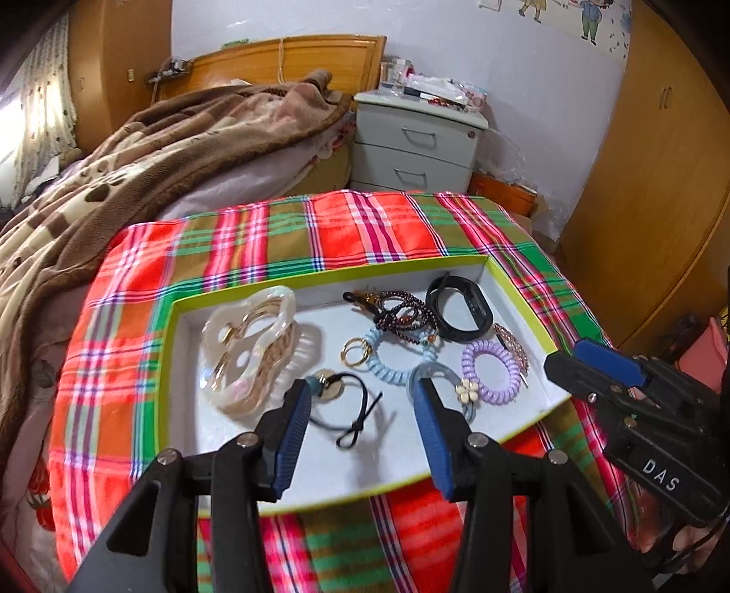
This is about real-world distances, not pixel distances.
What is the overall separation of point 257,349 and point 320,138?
692mm

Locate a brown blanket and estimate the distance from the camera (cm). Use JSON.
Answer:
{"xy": [160, 151], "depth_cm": 58.5}

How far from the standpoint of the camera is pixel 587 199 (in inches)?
35.64

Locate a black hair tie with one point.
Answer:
(351, 411)

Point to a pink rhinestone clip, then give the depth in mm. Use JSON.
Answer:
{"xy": [513, 347], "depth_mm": 214}

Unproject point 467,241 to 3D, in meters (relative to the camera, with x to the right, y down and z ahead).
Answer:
(0.128, -0.087, 0.314)

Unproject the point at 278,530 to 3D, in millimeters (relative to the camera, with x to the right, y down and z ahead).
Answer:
(-49, 128, 124)

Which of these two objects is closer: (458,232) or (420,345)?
(420,345)

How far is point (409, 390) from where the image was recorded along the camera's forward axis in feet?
0.602

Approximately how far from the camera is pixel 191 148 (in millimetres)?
412

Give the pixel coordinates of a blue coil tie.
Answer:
(388,365)

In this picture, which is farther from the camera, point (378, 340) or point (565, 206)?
point (565, 206)

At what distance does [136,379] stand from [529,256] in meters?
0.436

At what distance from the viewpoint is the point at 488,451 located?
2.76 inches

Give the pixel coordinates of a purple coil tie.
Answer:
[491, 372]

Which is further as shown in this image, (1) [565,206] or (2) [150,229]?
(1) [565,206]

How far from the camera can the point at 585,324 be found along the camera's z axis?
0.247 m

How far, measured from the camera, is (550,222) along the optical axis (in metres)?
1.142

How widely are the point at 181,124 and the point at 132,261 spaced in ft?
2.731

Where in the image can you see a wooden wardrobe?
[662, 183]

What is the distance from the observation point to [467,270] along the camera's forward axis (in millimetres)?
249

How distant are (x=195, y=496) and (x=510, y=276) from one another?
32.1 cm

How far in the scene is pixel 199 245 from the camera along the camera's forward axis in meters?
0.264
